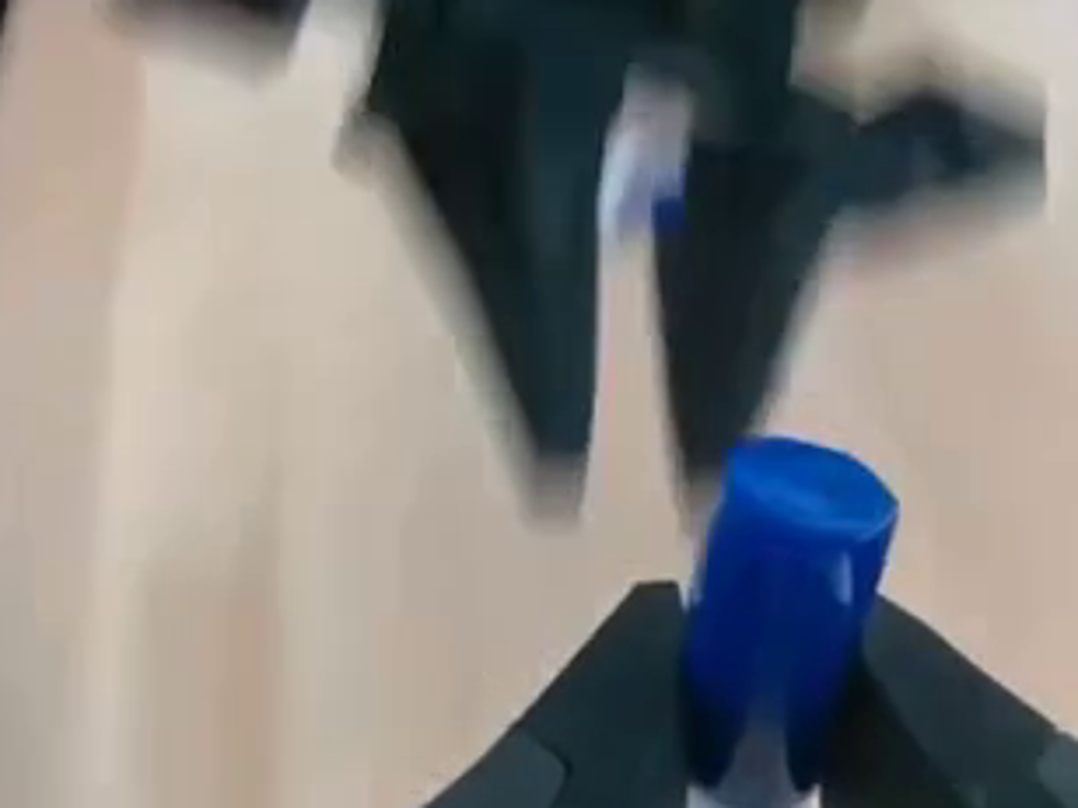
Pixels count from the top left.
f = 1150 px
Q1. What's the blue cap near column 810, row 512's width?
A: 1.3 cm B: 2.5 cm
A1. A: 1.3 cm

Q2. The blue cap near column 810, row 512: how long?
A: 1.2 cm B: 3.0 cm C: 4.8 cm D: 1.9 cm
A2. B: 3.0 cm

